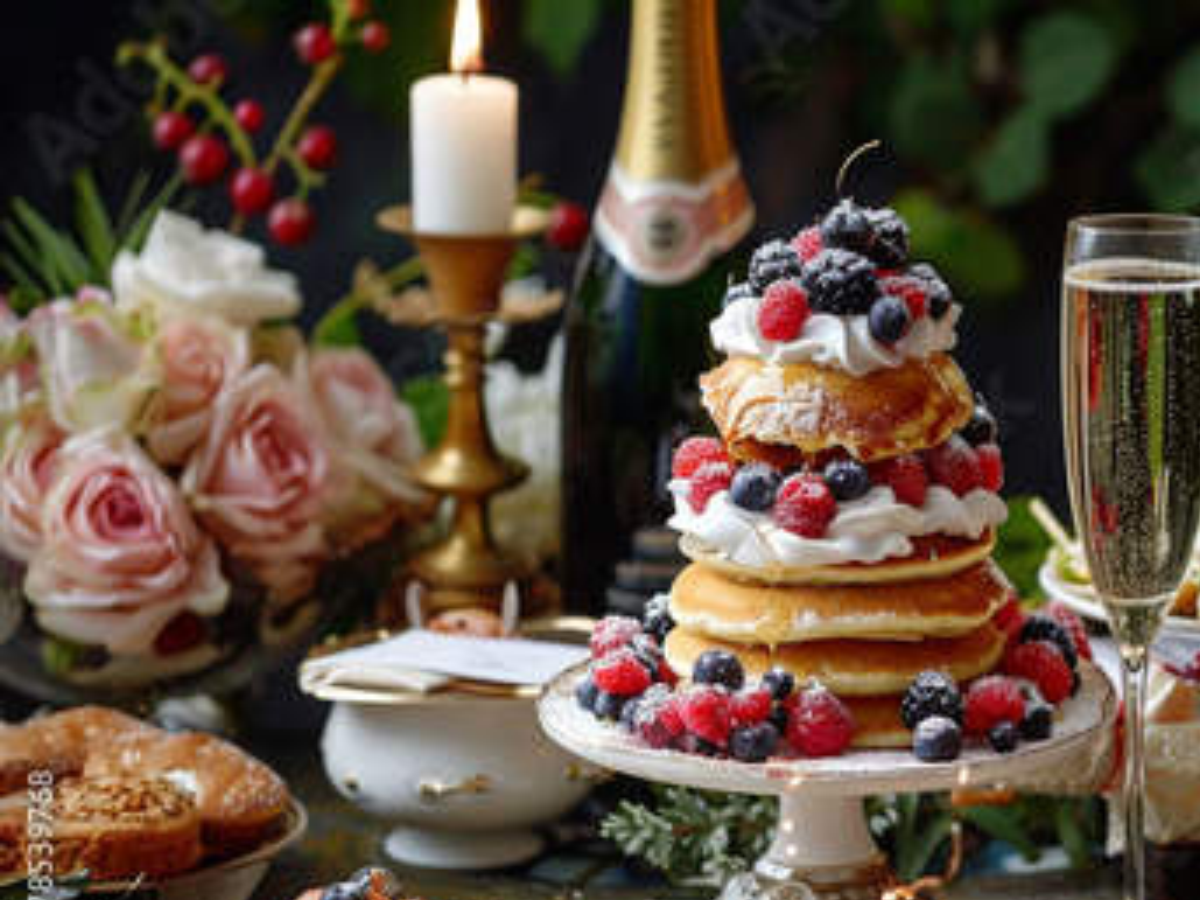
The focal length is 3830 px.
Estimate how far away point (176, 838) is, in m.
1.233
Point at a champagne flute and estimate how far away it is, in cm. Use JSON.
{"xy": [1142, 439], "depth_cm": 118.8}
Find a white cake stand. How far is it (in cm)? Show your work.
Location: (837, 845)
Opposite edges: (565, 747), (1103, 775)
Apparent span = √((1103 - 565)² + (775 - 747)²) = 539 px
Real span ≈ 17.6 cm
Distance = focal length · real span / apparent span = 3830 · 17.6 / 539 = 125.1 cm
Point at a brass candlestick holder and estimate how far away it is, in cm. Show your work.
Location: (467, 414)
Opposite edges: (463, 236), (477, 607)
Apparent span = √((477 - 463)² + (607 - 236)²) = 371 px
Real span ≈ 14.1 cm
Distance = focal length · real span / apparent span = 3830 · 14.1 / 371 = 145.6 cm
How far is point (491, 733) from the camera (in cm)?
132.9
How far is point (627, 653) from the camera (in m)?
1.237
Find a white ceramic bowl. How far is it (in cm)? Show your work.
Location: (449, 775)
Opposite edges: (323, 737), (568, 807)
Apparent span = √((568 - 323)² + (807 - 737)²) = 255 px
Real span ≈ 8.9 cm
Distance = focal length · real span / apparent span = 3830 · 8.9 / 255 = 133.7 cm
